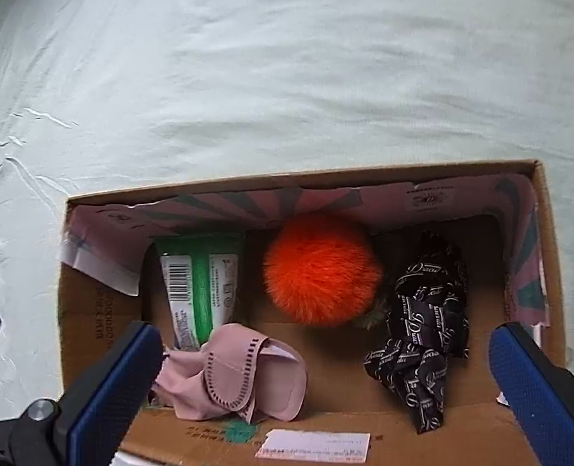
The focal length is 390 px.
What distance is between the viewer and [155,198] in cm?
24.6

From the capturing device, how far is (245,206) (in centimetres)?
24.5

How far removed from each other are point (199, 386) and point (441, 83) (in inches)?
11.47

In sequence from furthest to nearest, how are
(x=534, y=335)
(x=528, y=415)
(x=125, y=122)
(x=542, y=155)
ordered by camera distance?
(x=125, y=122) > (x=542, y=155) > (x=534, y=335) > (x=528, y=415)

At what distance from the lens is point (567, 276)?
0.736 ft

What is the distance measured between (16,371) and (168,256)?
0.337 m

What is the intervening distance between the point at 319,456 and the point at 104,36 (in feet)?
1.717

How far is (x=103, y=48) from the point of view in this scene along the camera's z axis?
1.391 feet

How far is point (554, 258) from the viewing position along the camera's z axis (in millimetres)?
156

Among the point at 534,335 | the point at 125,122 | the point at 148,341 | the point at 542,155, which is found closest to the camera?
the point at 148,341

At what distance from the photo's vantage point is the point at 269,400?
0.807 feet

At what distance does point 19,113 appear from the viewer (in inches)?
18.72

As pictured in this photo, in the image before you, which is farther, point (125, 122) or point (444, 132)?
point (125, 122)

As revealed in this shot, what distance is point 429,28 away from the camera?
287mm

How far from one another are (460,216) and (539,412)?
0.189 metres

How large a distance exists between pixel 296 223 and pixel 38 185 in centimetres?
37.2

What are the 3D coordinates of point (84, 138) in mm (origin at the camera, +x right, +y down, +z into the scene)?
(-239, -107, 402)

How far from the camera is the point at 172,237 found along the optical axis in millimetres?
289

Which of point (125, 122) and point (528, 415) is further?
point (125, 122)

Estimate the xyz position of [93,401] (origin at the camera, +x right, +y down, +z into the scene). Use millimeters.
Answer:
(-45, 39, 76)

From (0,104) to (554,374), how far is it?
2.503 ft

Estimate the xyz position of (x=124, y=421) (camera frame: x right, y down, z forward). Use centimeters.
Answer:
(-4.3, 4.9, 8.6)

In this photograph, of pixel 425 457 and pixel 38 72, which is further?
pixel 38 72
